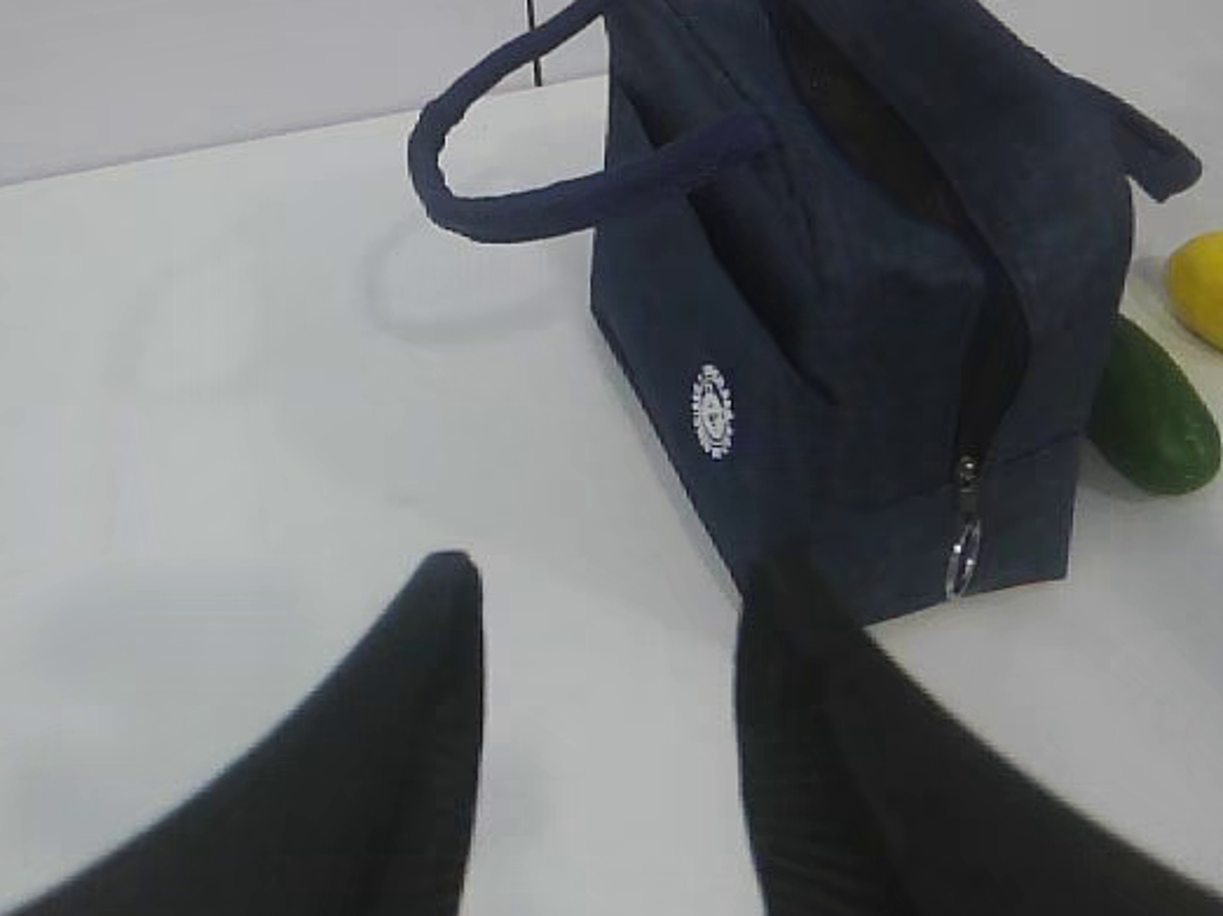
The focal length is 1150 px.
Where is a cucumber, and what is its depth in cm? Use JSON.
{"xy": [1156, 432], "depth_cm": 46.5}
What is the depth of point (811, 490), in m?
0.376
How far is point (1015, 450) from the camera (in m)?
0.377
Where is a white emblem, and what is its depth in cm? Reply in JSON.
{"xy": [713, 415], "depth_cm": 42.9}
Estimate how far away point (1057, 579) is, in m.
0.444
